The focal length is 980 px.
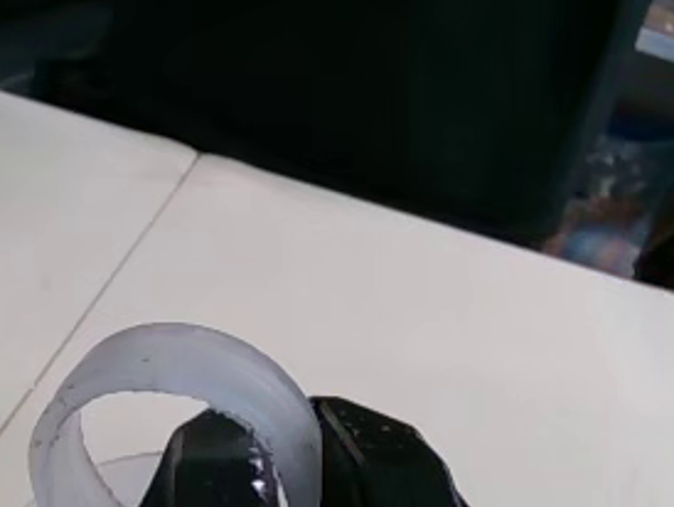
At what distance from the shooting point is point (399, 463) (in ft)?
0.27

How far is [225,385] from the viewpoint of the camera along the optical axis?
0.09m

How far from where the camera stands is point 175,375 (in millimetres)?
87

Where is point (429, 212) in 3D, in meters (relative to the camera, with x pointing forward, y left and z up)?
(0.786, -0.070, 0.031)

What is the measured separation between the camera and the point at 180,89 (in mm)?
775

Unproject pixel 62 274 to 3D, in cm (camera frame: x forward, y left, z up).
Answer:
(53.0, 15.2, -1.1)

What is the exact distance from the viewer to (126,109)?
79.0 cm

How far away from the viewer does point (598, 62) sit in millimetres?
748

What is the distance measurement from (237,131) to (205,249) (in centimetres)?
19.3

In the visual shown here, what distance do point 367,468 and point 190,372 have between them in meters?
0.02

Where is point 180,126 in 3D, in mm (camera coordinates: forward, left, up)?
(774, 124, 100)

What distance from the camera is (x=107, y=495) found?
0.311 feet

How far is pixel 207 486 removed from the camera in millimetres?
73

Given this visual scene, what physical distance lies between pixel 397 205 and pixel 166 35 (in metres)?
0.23

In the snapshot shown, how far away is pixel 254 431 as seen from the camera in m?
0.08
